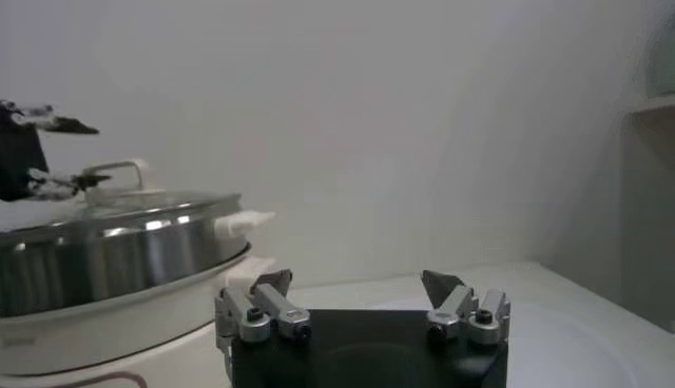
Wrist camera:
How far back from the lens is the surface at (249, 109)? [m] Round it.

Approx. 0.71m.

Could you work out the distance between the surface at (419, 258) and the surface at (485, 182)? [m] Round it.

Approx. 0.21m.

the camera and the surface at (419, 258) less than 0.57m apart?

No.

How far is the surface at (164, 52) from me, looking through this camera? [m] Round it.

Approx. 0.70m.

